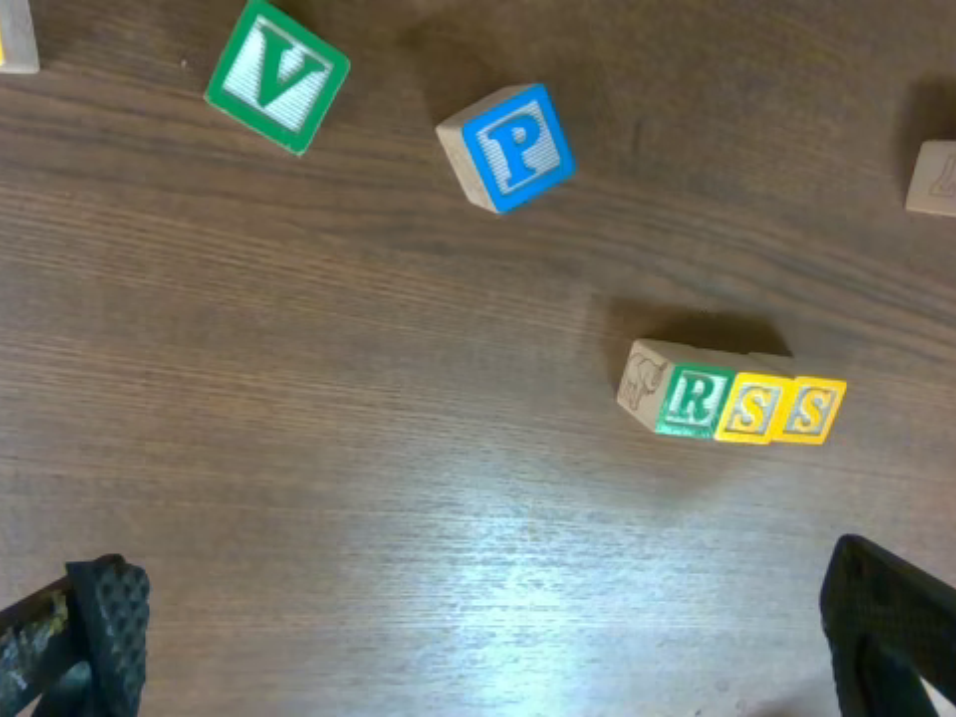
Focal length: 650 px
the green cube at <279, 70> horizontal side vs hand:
left
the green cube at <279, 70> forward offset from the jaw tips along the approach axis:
121 mm
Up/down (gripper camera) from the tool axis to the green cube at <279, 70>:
up
